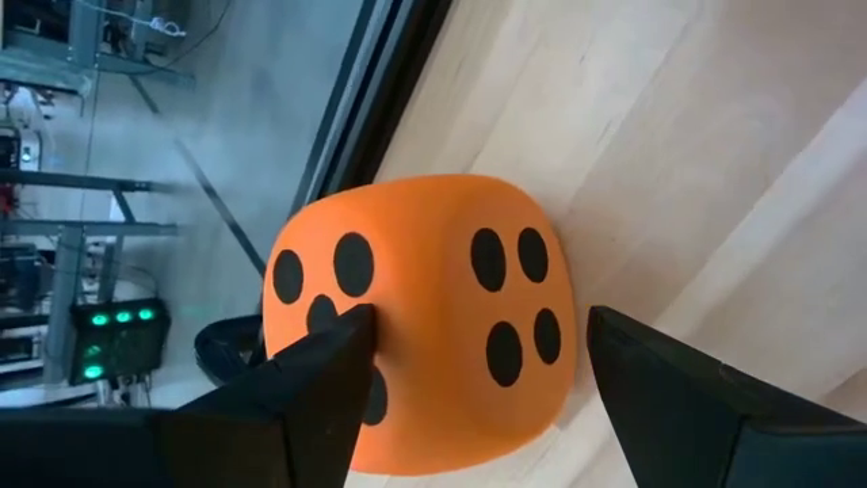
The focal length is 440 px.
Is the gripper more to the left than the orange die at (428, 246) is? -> nope
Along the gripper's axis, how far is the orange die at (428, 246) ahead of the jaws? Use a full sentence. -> The axial distance from the jaws to the orange die at (428, 246) is 8 mm.
